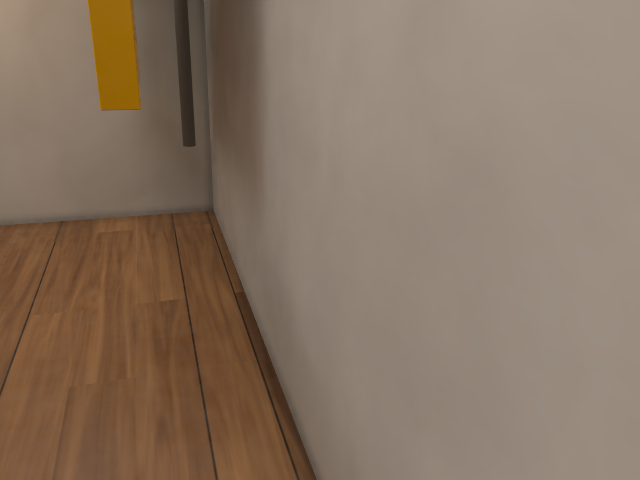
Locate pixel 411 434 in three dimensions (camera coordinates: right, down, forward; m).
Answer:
(0.089, 0.190, 0.535)

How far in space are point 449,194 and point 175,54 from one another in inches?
68.12

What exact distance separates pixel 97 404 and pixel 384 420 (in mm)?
712

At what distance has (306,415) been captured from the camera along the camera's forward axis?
0.95m

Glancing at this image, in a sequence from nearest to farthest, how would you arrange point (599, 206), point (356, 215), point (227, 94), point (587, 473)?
point (599, 206) → point (587, 473) → point (356, 215) → point (227, 94)

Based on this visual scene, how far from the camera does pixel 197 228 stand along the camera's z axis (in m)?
1.99

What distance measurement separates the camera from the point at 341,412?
0.75 m

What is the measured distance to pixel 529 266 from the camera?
342mm

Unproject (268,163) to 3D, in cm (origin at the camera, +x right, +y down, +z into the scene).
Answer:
(-10.1, -15.0, 107.8)

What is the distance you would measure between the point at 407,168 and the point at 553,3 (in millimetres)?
208

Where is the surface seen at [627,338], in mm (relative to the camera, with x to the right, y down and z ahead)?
(153, 49, 274)

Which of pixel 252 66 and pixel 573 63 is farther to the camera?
pixel 252 66

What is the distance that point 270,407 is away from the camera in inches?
42.80

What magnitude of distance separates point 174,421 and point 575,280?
907 mm

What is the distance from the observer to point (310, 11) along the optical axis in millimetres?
731

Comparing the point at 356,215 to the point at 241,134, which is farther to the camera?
the point at 241,134

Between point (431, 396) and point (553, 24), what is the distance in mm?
317

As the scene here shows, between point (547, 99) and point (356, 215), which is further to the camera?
point (356, 215)

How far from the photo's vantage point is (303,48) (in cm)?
77.7

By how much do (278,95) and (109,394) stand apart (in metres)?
0.68

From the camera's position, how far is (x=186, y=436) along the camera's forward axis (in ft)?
3.30

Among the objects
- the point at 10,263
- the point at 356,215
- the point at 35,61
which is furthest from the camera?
the point at 35,61

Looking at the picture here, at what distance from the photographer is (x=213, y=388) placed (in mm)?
1138
